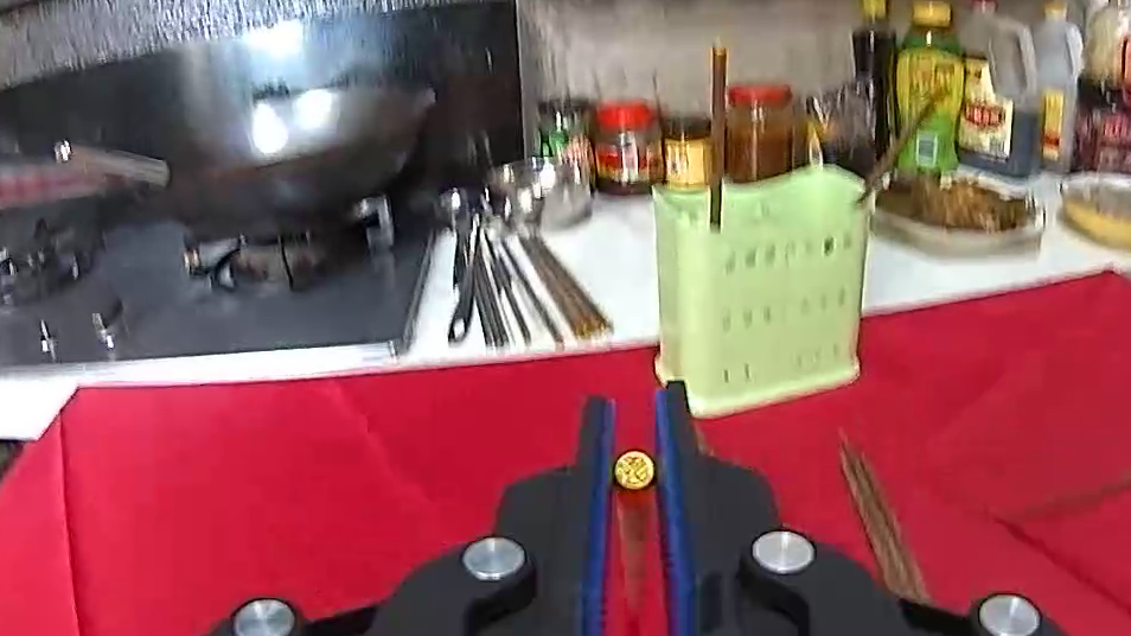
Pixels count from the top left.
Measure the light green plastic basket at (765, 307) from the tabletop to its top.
0.130 m
